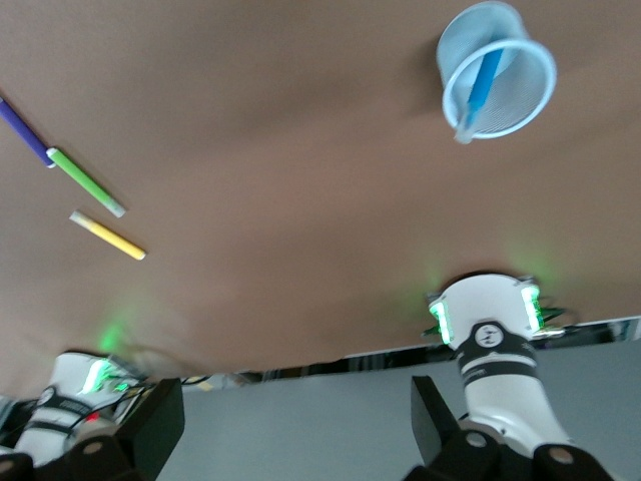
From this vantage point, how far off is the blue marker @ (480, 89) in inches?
14 in

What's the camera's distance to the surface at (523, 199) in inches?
21 in

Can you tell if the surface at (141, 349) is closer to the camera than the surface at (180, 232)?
no

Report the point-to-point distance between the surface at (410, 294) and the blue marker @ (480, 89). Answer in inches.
18 in

